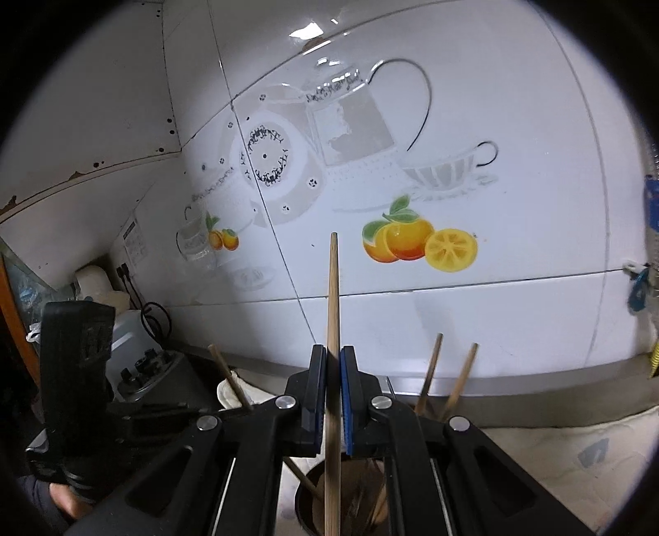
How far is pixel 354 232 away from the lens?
8.96 inches

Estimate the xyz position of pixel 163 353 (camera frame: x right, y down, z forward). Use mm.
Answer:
(-339, 140, 417)

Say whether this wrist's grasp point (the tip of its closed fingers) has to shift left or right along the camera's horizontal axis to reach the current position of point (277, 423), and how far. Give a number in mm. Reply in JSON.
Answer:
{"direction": "left", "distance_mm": 18}

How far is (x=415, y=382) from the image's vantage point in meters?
0.26

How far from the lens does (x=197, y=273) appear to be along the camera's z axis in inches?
15.34

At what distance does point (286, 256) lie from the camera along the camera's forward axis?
279 mm

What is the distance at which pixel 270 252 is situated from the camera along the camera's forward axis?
0.942 feet

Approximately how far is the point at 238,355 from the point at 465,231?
0.42m

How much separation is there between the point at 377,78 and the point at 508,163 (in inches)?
4.82

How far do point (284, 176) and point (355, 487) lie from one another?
0.32 meters

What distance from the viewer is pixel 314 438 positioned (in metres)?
0.07

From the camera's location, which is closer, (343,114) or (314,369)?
(314,369)

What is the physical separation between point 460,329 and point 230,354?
1.332 ft

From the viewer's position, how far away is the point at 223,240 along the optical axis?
32.0 centimetres

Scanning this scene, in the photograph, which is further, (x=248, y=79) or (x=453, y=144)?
(x=248, y=79)

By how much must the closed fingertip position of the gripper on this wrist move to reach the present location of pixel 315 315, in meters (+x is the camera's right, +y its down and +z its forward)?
(-0.019, 0.000, 0.168)

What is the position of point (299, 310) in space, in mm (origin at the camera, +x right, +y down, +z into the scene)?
(-39, 32, 307)

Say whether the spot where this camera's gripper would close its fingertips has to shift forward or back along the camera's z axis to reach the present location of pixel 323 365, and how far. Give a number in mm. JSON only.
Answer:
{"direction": "back", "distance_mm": 25}

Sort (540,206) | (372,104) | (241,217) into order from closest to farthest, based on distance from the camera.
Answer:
(540,206) < (372,104) < (241,217)

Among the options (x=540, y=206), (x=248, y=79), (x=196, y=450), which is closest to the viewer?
(x=196, y=450)

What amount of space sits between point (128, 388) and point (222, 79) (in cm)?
52.0

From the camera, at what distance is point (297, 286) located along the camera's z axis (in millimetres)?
291

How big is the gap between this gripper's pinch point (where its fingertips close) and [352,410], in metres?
0.05

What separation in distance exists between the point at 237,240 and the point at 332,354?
0.24 m

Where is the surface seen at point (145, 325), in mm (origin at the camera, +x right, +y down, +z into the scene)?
(-405, 90, 437)

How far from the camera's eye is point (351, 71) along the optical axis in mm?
157

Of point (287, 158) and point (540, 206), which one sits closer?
point (540, 206)
